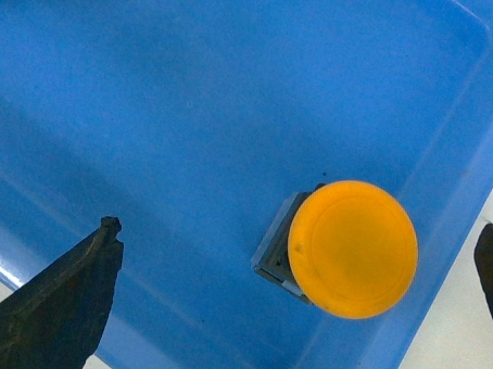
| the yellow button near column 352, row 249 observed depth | 118 mm |
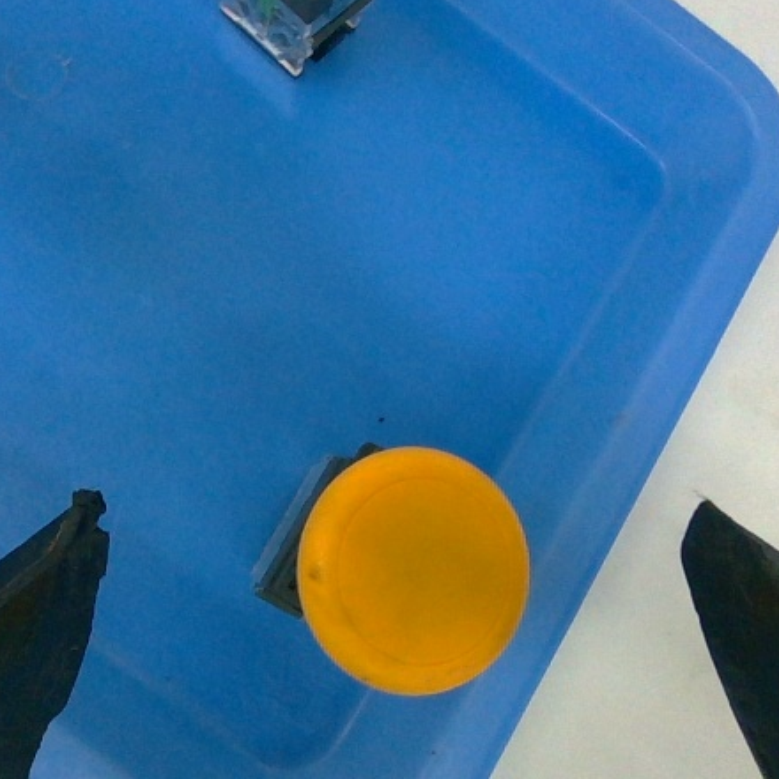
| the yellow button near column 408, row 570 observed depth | 107 mm |
